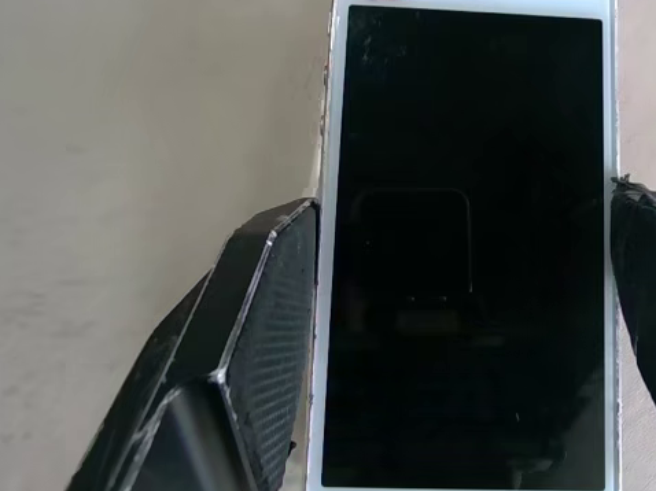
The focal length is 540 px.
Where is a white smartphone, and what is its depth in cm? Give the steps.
Pixel: (467, 354)
Opposite edges: (321, 213), (608, 213)
Size in the image = 608 - 321 = 287 px
Actual size ~ 5.3 cm
Depth = focal length * actual size / size in the image = 540 * 5.3 / 287 = 10.0 cm
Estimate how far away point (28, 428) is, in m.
0.110
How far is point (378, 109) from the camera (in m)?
0.104
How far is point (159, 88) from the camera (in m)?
0.127
